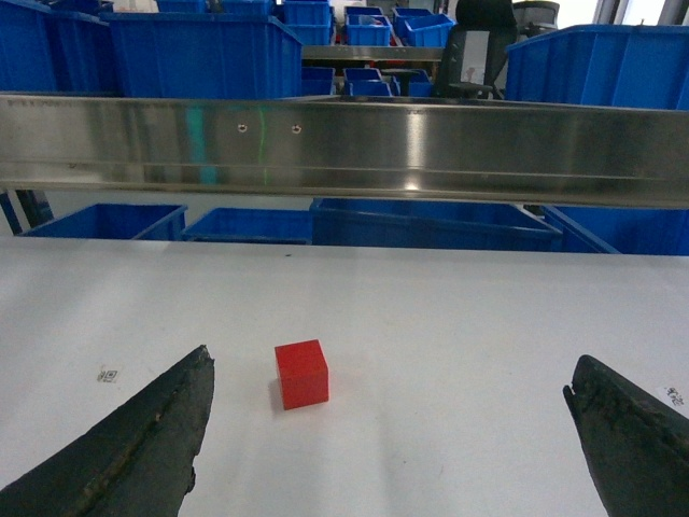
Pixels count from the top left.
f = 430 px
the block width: 1.4 in
